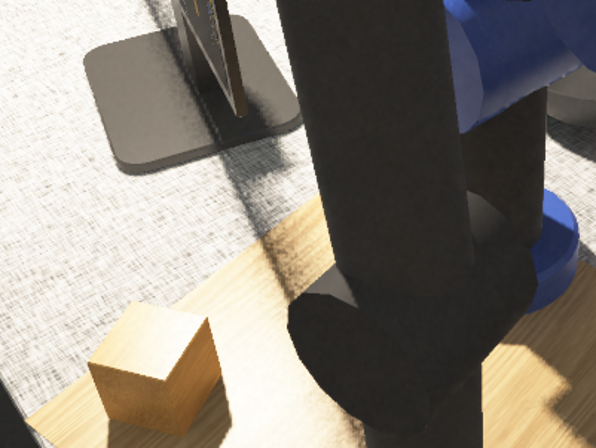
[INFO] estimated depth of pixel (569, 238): 698 mm
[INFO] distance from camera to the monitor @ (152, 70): 985 mm
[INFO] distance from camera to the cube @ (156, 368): 631 mm
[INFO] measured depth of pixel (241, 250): 788 mm
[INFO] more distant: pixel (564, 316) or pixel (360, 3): Pixel (564, 316)
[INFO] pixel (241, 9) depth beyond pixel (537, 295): 394 mm
